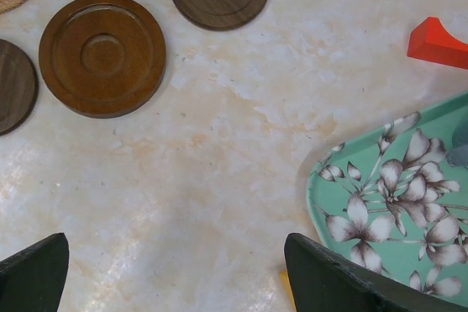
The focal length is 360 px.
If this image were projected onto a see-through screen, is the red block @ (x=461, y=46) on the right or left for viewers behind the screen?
left

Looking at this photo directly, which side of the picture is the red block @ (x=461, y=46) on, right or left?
right

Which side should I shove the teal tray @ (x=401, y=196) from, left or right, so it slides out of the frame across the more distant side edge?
right

